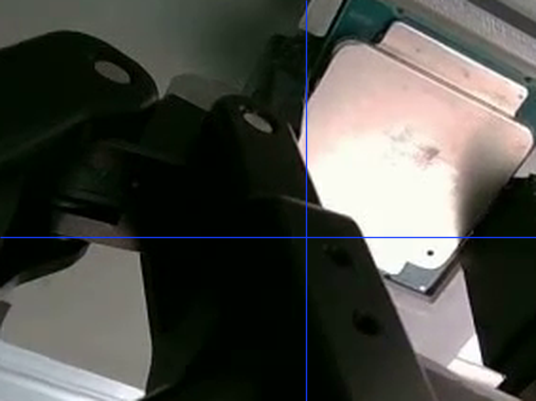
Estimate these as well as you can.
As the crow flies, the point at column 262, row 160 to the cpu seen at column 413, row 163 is 53 mm.
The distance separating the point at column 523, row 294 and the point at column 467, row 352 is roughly 61 mm.
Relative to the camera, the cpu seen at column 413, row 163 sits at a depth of 151 mm.
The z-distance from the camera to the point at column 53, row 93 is 102 mm.
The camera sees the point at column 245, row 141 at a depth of 109 mm.
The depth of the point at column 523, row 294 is 135 mm.
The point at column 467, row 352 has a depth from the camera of 191 mm.
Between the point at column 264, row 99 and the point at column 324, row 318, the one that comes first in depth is the point at column 324, row 318.
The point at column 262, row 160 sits 107 mm from the camera.
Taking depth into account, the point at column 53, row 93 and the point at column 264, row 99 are 39 mm apart.
